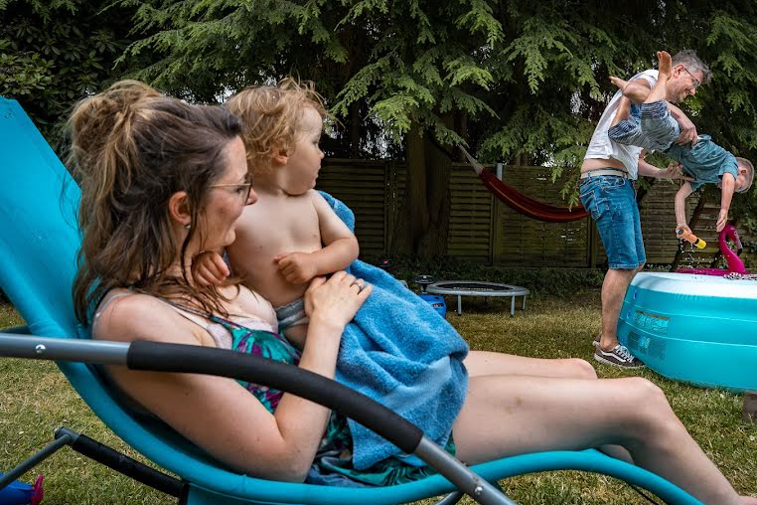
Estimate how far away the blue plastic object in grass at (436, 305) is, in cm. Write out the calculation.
Opposite edges: (419, 294), (445, 318)
True size ≈ 26.5 cm
Size in pixels = √((445 − 419)² + (318 − 294)²) = 35 px
Focal length ≈ 730 px
Depth = focal length × true size / size in pixels = 730 × 26.5 / 35 = 552.7 cm
